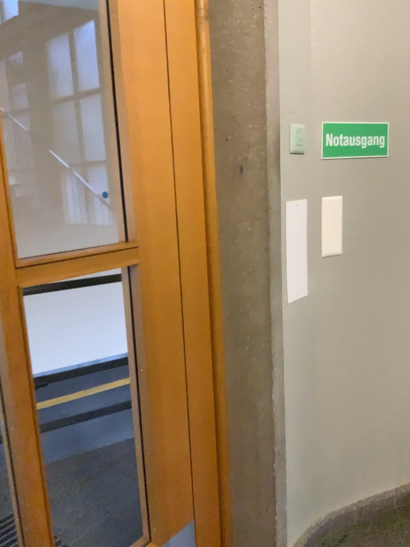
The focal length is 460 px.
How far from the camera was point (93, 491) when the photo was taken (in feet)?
6.99

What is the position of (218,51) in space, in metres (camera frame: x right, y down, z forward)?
(0.04, -0.62, 1.29)

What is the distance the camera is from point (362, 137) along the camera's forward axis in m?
1.60

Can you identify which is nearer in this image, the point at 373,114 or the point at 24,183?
the point at 24,183

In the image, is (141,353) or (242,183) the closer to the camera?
(141,353)

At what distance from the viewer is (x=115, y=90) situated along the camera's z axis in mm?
1114

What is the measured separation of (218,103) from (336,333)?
3.04 ft

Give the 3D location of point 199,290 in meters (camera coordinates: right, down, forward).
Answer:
(-0.02, 0.05, 1.41)

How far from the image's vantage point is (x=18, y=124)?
962 mm

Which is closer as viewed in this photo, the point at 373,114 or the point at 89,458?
the point at 373,114

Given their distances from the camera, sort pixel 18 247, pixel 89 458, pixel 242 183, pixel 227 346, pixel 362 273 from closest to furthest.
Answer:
pixel 18 247 → pixel 242 183 → pixel 227 346 → pixel 362 273 → pixel 89 458

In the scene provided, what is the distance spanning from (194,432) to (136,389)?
32 centimetres

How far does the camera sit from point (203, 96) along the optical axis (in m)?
1.31

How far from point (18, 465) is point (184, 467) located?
0.57 metres

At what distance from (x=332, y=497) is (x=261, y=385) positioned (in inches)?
29.7

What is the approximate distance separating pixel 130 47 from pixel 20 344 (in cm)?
75

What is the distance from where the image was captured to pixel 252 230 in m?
1.35

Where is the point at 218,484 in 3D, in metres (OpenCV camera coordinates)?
(0.04, 0.70, 1.54)

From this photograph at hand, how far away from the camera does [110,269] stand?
1.14 meters

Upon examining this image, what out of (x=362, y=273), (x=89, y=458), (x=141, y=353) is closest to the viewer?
(x=141, y=353)

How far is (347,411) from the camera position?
179 cm

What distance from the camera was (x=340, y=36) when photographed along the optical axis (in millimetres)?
1511

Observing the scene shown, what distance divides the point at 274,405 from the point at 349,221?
0.70 metres
